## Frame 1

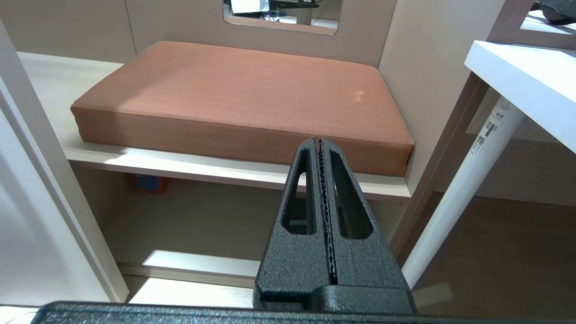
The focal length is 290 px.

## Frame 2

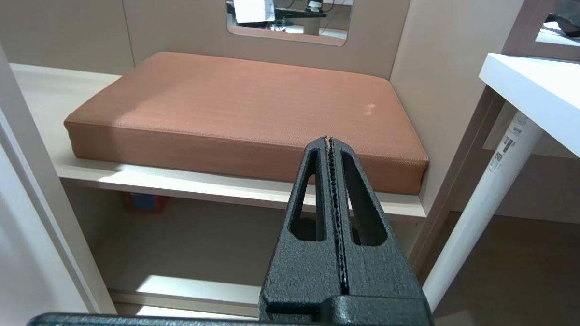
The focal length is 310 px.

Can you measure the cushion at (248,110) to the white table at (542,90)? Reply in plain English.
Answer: Going straight from the cushion at (248,110) to the white table at (542,90) covers 47.2 cm.
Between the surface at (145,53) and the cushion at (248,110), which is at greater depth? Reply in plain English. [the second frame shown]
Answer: In terms of distance to the camera, between the surface at (145,53) and the cushion at (248,110) the larger belongs to the surface at (145,53).
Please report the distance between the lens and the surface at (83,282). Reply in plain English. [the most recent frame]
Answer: From the lens, the surface at (83,282) is about 58.7 cm away.
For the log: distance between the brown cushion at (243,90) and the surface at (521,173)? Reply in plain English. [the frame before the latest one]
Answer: Taking depth into account, the brown cushion at (243,90) and the surface at (521,173) are 112.8 cm apart.
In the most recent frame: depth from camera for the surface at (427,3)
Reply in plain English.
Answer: In camera coordinates, the surface at (427,3) has a depth of 65.1 cm.
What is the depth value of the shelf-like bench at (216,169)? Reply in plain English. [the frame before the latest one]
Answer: The distance between the lens and the shelf-like bench at (216,169) is 56.6 cm.
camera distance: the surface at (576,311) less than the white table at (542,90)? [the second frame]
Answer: Nope.
